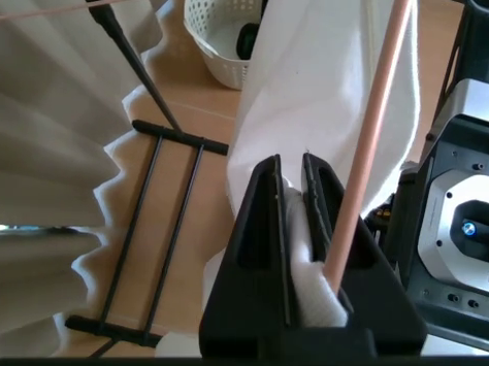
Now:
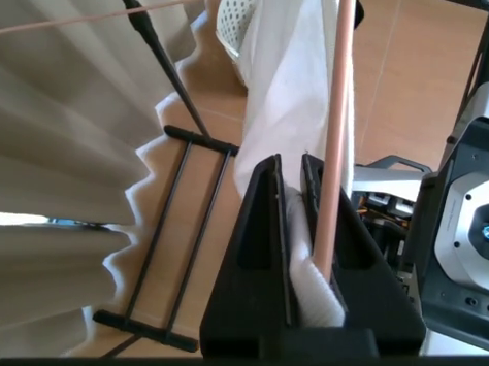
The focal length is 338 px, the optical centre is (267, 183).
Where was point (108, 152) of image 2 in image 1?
[73, 151]
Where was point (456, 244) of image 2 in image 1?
[438, 243]
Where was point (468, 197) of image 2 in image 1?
[449, 195]
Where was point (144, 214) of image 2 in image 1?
[115, 214]
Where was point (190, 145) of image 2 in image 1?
[161, 140]
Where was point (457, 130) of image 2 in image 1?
[436, 126]
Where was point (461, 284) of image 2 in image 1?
[444, 281]
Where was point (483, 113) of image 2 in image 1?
[461, 111]
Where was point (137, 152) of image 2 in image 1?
[105, 149]
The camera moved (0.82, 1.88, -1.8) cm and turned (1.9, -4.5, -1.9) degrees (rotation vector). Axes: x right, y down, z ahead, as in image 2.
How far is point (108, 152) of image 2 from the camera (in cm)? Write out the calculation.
Same point in image 1: (73, 151)
Lens distortion: small
Corrected for the turn = (73, 151) rotated by (-1.9, 4.5, 1.9) degrees = (108, 158)
Parallax in y = 158 - 152 = 6 px, too small to triangulate
Depth ≈ 105.2 cm
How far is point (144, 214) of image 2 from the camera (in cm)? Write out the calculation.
Same point in image 1: (115, 214)
Lens distortion: small
Corrected for the turn = (115, 214) rotated by (-1.9, 4.5, 1.9) degrees = (144, 220)
Parallax in y = 220 - 214 = 6 px, too small to triangulate
Depth ≈ 137.4 cm
